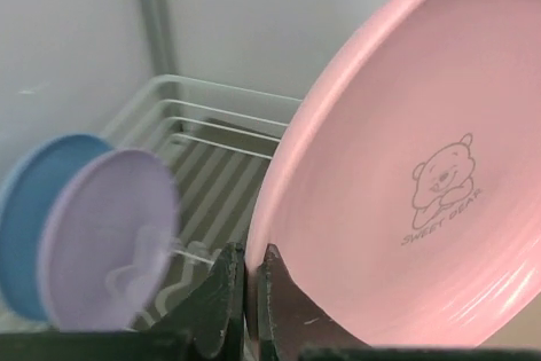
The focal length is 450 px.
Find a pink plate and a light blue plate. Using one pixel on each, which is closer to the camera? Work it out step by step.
Pink plate: pixel (438, 180), depth: about 18.0 cm
Light blue plate: pixel (28, 194), depth: about 42.7 cm
Compare the depths: 18.0 < 42.7
Closer to the camera: pink plate
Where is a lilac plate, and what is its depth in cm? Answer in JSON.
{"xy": [111, 226], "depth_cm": 46.2}
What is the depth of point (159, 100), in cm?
66.6
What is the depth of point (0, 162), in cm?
45.3
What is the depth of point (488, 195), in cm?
20.2
